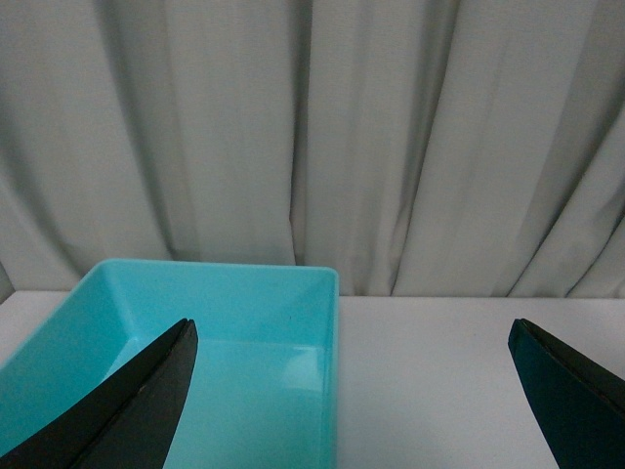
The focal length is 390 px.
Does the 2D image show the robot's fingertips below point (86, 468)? No
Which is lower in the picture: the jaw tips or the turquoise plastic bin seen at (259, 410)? The turquoise plastic bin seen at (259, 410)
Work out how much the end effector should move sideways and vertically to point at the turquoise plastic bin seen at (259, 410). Left 5.8 cm, down 25.3 cm
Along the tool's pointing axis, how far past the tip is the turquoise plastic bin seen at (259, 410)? 15.9 cm
